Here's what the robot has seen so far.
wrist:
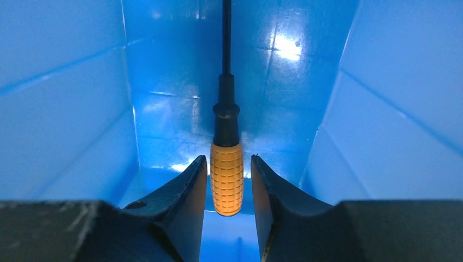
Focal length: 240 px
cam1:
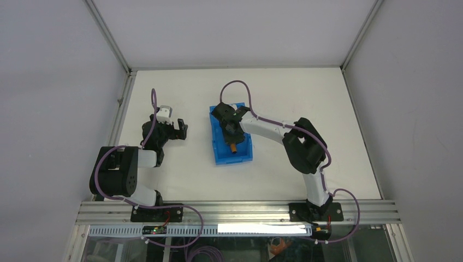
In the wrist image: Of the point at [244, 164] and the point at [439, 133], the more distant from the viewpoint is the point at [244, 164].
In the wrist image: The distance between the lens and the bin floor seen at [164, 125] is 7 in.
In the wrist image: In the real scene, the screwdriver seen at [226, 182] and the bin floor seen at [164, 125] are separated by 2 in, point to point.
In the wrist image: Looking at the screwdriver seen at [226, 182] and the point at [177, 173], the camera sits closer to the screwdriver seen at [226, 182].
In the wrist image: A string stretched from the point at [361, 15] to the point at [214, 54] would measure 3 in.
